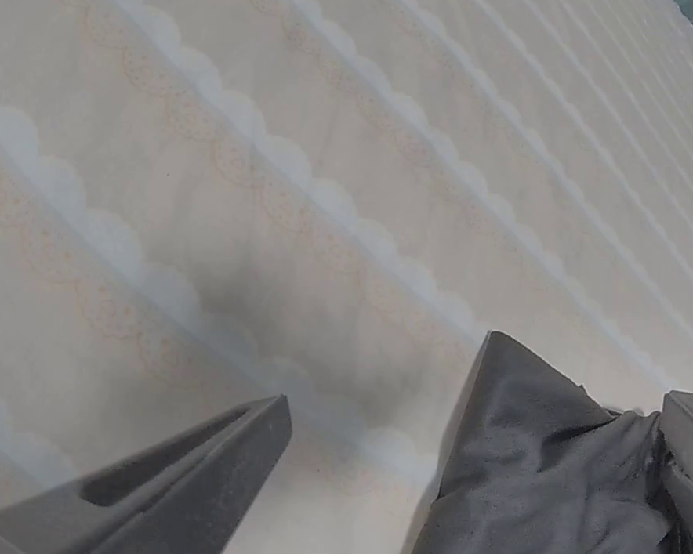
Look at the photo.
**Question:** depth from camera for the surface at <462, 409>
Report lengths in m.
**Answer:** 0.206 m

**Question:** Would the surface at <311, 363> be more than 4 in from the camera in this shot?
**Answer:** yes

